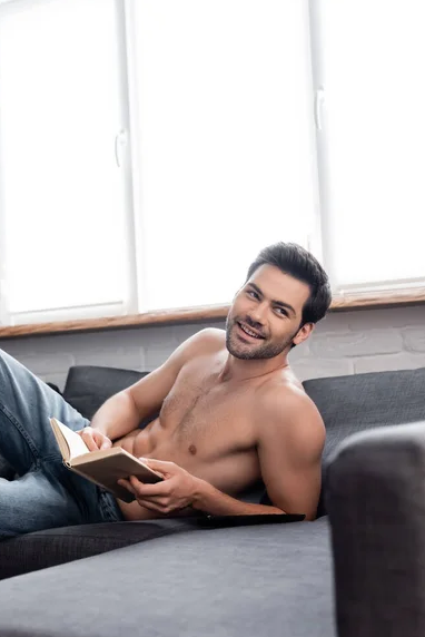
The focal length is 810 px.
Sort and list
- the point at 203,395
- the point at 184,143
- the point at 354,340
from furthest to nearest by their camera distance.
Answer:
the point at 184,143 > the point at 354,340 > the point at 203,395

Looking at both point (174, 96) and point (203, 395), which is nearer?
point (203, 395)

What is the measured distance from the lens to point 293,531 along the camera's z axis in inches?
56.9

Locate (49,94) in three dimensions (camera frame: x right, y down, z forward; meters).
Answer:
(-0.65, -0.89, 3.23)

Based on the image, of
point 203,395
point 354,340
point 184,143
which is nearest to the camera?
point 203,395

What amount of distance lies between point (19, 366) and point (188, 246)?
3.16 feet

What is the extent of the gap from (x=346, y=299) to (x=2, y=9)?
6.54 ft

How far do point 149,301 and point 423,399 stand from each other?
1.34m

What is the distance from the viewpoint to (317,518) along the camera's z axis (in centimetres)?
171

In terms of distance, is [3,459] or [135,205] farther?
[135,205]

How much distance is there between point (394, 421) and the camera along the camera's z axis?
1806 mm

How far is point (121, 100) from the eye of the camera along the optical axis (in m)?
3.00

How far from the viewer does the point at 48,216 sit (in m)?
3.19

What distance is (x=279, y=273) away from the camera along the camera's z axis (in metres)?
1.91

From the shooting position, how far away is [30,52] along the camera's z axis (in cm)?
329

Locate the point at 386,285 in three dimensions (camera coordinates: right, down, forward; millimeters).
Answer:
(529, -100, 2474)

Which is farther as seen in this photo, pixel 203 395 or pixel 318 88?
pixel 318 88

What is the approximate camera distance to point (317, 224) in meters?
2.59

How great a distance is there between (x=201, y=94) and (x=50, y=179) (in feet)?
2.36

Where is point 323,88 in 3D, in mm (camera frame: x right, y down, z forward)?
(353, -733, 2598)

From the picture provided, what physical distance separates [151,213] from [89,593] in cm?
208

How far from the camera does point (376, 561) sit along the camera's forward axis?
0.63 metres

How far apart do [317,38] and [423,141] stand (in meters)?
0.51
